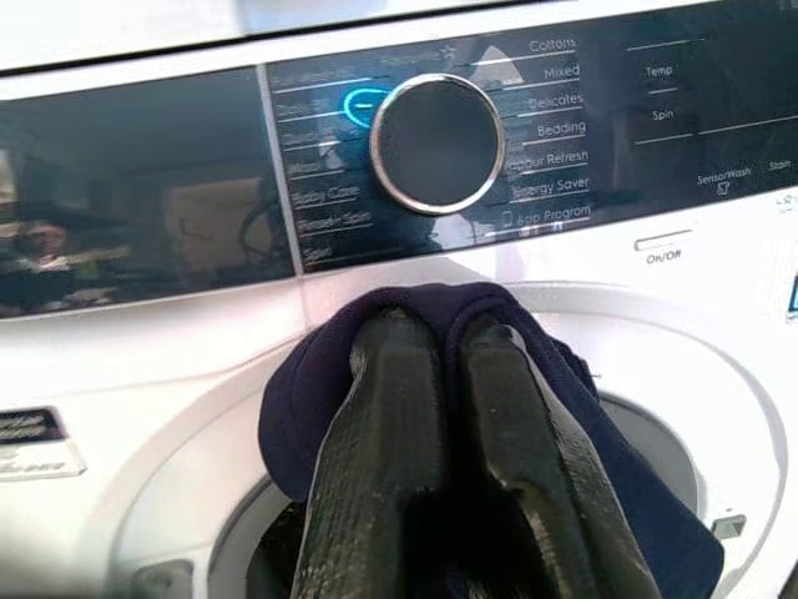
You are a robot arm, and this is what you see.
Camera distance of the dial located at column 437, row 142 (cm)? 20.4 cm
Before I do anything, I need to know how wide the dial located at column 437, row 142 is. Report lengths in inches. 2.1 in
